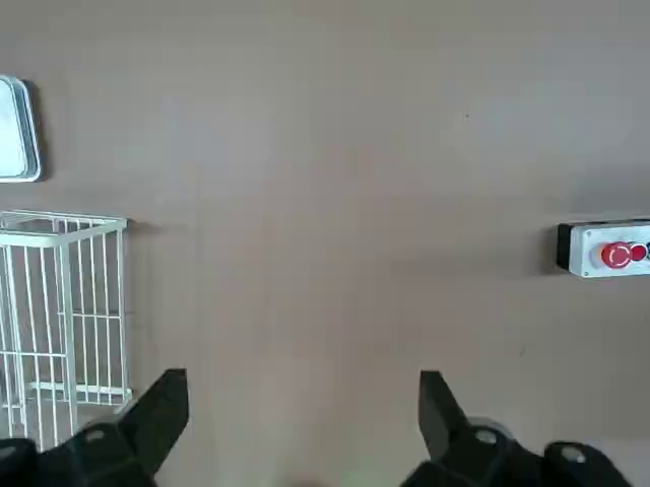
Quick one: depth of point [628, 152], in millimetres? 596 mm
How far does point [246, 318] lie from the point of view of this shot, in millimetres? 649 mm
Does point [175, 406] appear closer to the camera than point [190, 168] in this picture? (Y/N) Y
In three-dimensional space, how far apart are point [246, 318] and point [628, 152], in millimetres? 650 mm
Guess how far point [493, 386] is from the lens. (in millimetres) 672 mm
